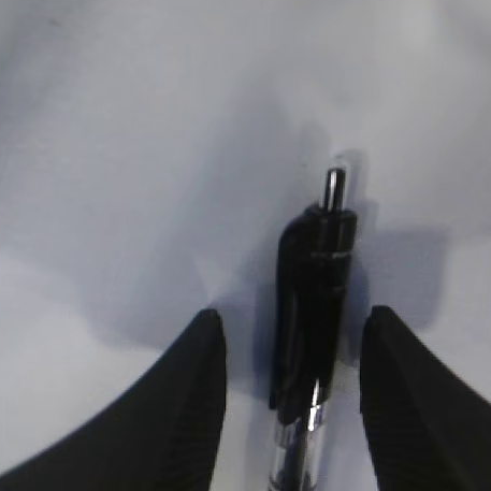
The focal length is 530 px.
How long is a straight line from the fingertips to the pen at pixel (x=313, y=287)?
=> I'd put it at 1.6 cm.
